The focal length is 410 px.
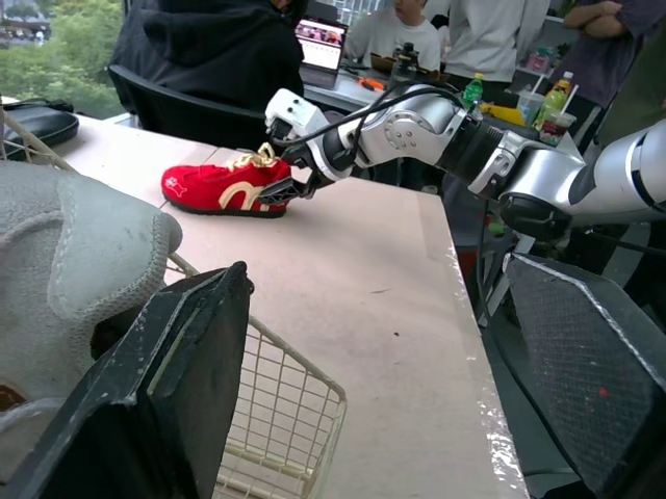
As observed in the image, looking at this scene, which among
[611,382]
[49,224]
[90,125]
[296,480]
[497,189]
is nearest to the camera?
[611,382]

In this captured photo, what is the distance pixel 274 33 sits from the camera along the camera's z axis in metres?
0.840

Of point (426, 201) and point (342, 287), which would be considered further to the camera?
point (426, 201)

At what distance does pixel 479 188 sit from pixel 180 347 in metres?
0.373

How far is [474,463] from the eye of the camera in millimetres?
303

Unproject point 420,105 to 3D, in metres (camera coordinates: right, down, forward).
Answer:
(0.075, -0.133, 0.380)

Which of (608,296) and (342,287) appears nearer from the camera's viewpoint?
(608,296)

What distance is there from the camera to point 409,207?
2.147 ft

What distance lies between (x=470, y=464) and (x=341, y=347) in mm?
136

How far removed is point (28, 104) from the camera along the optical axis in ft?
1.953

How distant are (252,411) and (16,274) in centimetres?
23.8

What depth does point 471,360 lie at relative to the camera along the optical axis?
393mm

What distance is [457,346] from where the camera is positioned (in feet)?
1.327

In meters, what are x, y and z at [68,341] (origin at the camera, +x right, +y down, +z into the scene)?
(-0.055, 0.019, 0.083)

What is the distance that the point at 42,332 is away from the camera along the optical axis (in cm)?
8.3

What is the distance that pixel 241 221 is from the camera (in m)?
0.505

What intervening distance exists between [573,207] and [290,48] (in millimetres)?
712
